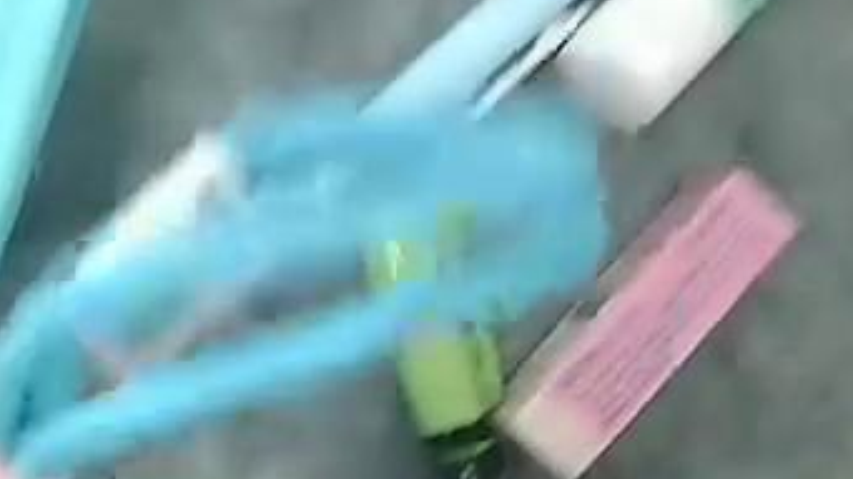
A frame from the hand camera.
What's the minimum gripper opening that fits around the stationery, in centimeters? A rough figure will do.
2 centimetres.
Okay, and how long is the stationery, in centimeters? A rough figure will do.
6 centimetres.
